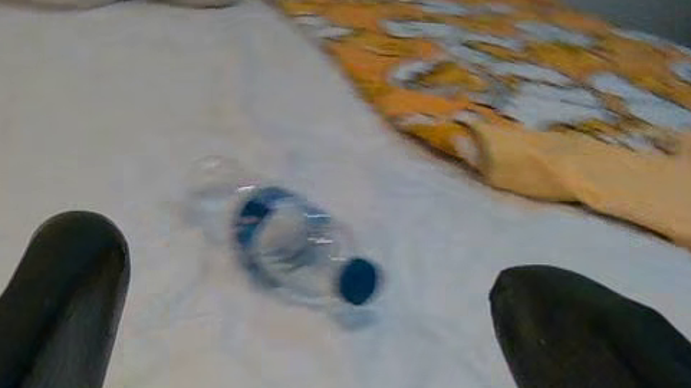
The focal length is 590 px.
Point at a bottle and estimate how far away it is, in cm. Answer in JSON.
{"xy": [288, 242], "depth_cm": 40.4}
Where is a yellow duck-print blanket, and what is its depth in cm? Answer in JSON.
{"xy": [569, 108], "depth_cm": 77.3}
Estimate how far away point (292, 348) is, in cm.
36.7
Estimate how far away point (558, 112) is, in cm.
75.4
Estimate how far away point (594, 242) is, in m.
0.503
